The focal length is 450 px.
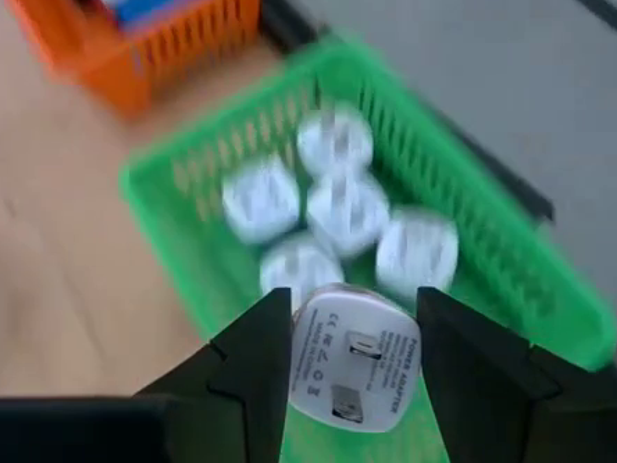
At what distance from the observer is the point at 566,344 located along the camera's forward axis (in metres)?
0.149

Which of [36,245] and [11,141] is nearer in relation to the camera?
[36,245]

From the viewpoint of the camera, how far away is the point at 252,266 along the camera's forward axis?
0.209 meters

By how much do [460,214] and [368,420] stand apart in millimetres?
103

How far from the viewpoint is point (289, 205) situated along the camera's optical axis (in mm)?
183

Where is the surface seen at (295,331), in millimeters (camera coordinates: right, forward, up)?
(-3, 100, -22)

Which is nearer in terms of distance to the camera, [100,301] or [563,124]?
[100,301]

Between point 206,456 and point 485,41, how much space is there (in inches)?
44.13

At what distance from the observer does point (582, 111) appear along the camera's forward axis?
91.7cm

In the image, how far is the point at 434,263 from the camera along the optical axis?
17.1 cm

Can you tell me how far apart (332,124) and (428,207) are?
55mm

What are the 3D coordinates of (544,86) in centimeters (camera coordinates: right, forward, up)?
(49.8, 94.0, 30.5)

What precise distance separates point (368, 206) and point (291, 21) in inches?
4.81

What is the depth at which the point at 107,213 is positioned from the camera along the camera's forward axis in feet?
0.753

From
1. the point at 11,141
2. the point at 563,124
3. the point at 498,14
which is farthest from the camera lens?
the point at 498,14

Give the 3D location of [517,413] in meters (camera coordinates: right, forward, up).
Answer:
(0.029, 0.062, -0.025)

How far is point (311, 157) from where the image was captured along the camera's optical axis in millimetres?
189

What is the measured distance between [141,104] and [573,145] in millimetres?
905

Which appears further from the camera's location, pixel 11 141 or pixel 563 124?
pixel 563 124

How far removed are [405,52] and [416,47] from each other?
1.09 inches

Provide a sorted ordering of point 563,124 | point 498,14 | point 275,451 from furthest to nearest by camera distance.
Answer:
point 498,14 → point 563,124 → point 275,451

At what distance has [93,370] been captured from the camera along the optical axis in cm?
20.4

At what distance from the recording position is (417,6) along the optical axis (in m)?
1.041
